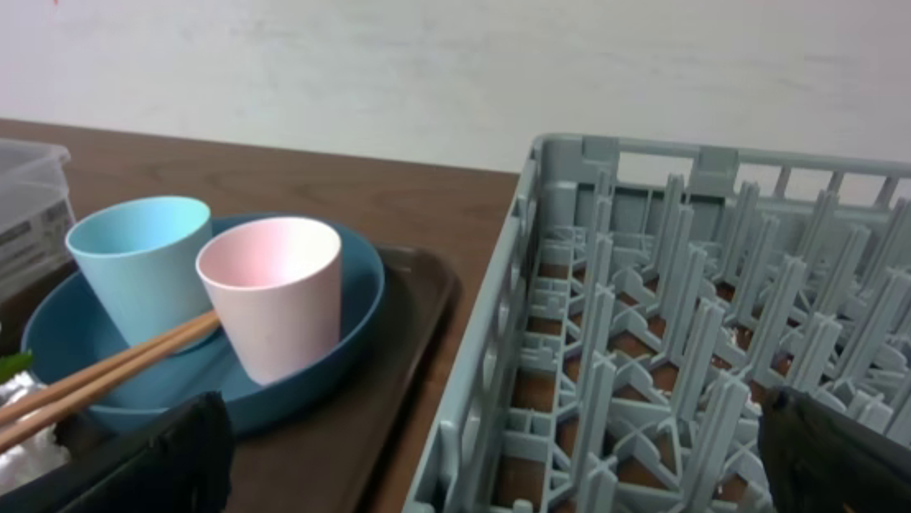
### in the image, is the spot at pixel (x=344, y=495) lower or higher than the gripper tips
Lower.

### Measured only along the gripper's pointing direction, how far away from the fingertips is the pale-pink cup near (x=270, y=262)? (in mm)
217 mm.

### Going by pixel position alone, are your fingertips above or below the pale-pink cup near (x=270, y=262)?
Below.

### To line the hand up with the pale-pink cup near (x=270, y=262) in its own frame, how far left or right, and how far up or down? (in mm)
Left 131 mm, then down 75 mm.

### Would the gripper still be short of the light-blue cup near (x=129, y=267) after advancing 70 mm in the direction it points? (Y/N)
Y.

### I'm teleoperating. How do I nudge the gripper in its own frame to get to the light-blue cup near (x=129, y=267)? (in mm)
Left 194 mm, then down 61 mm, then forward 182 mm.

